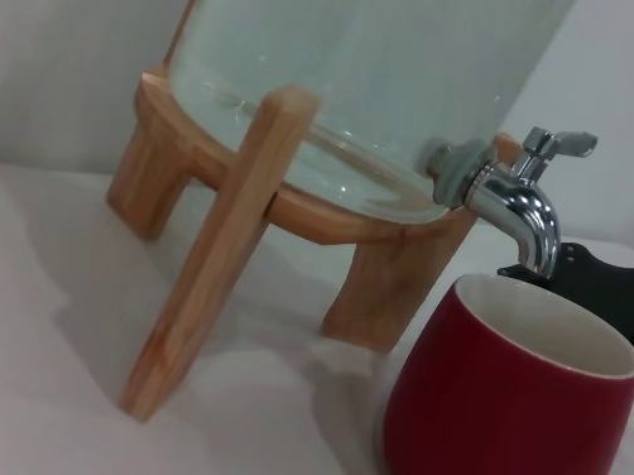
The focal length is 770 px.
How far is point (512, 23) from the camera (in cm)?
28.6
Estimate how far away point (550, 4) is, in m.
0.286
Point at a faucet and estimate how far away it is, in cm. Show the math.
Pixel: (513, 200)
Opposite edges: (421, 156), (549, 199)
Span in the image = √((549 - 421)² + (199 - 156)²) = 135 px
True span ≈ 5.2 cm
Depth = focal length · true span / span in the image = 770 · 5.2 / 135 = 29.7 cm
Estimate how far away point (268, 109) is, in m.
0.246
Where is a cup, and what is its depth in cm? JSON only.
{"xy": [494, 401], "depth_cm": 26.5}
